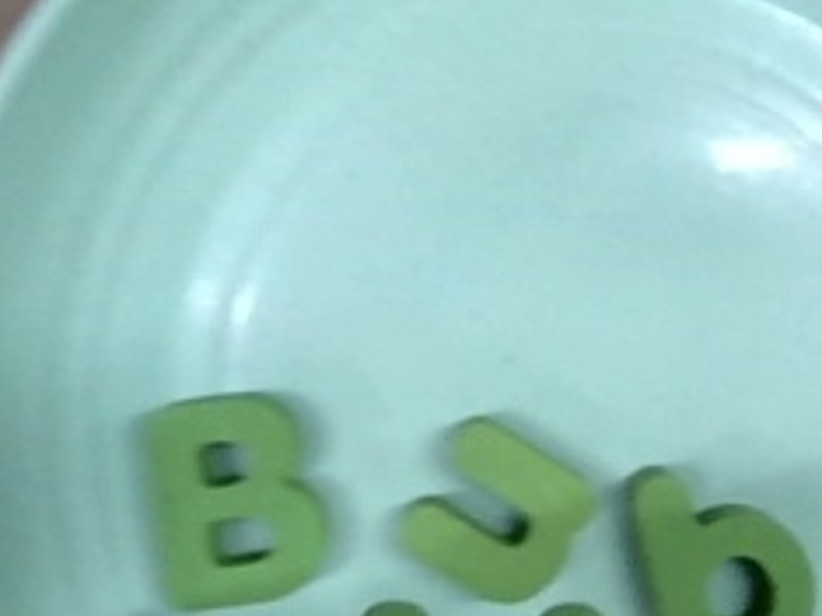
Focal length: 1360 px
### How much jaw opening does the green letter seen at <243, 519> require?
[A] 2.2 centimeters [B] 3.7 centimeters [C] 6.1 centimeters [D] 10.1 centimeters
[A]

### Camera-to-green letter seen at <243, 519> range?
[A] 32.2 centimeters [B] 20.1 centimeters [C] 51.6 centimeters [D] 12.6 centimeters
[B]

